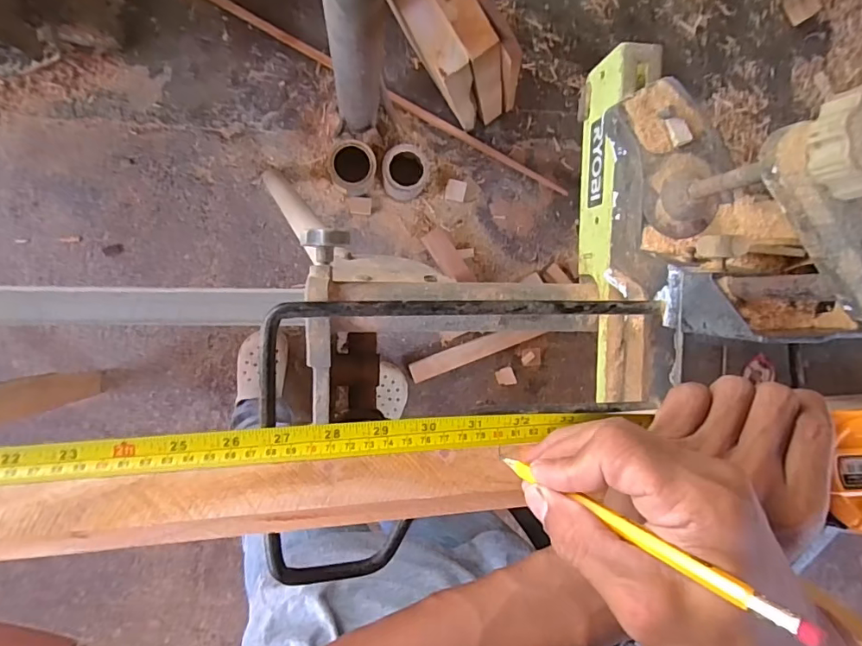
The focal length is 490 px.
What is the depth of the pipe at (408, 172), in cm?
110.2
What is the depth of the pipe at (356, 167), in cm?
108.0
